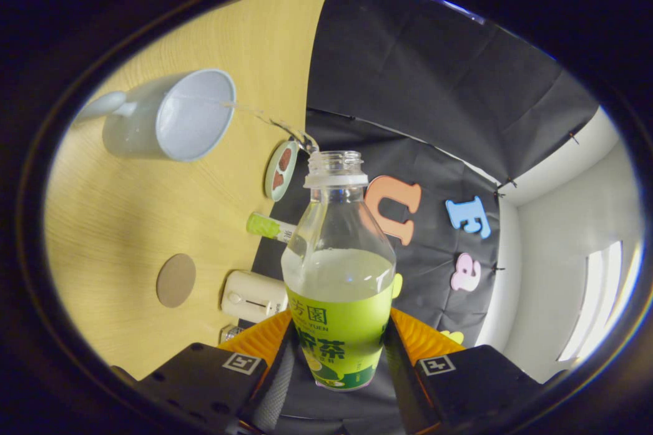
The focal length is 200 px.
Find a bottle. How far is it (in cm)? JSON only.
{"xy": [337, 259], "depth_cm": 9.4}
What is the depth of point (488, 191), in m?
1.146
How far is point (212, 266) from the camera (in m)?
0.437
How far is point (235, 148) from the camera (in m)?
0.341
